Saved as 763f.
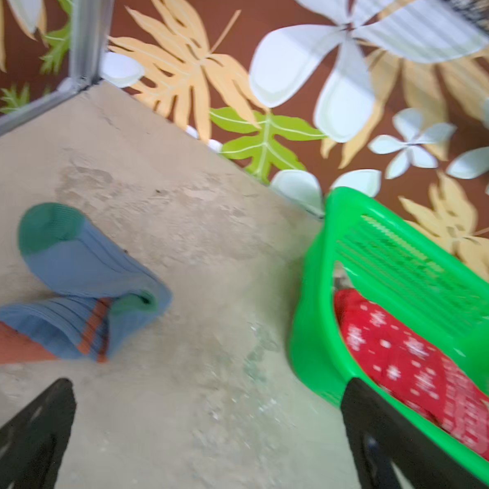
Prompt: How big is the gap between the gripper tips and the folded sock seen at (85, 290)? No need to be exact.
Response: about 16 cm

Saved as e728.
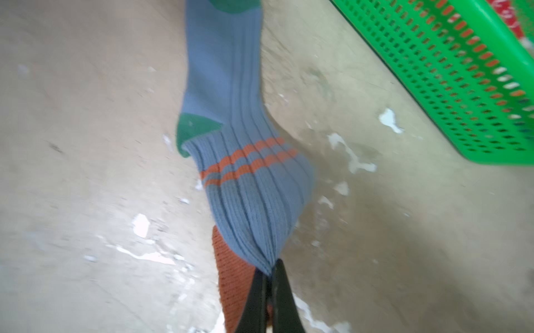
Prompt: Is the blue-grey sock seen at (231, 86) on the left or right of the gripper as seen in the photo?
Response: left

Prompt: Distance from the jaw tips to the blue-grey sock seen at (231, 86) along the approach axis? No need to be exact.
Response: about 13 cm

